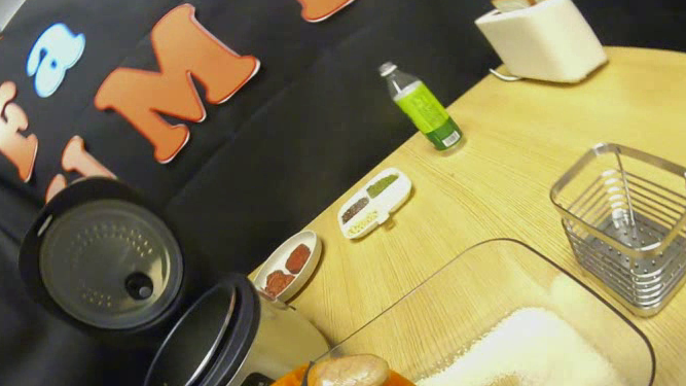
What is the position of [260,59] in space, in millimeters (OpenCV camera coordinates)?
(-189, -360, 697)

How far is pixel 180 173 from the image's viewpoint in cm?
77.9

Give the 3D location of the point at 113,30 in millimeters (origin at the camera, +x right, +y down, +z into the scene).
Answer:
(-584, -498, 592)

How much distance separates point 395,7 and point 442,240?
2.093 ft

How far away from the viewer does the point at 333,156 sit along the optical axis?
0.816 metres

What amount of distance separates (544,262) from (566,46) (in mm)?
392

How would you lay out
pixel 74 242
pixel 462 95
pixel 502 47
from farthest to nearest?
1. pixel 462 95
2. pixel 502 47
3. pixel 74 242

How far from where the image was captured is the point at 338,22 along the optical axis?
2.238 feet

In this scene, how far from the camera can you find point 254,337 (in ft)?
0.796

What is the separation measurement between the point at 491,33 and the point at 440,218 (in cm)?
42.1

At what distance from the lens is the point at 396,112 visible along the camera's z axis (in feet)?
2.583

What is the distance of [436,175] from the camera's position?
57.1 centimetres

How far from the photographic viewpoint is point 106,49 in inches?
23.99

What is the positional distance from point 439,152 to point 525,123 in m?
0.190

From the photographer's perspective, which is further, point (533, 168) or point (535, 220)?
point (533, 168)

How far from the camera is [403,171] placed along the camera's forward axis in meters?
0.688

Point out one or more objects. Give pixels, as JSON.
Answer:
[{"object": "spoon", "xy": [347, 380]}]

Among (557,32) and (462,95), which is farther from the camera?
(462,95)
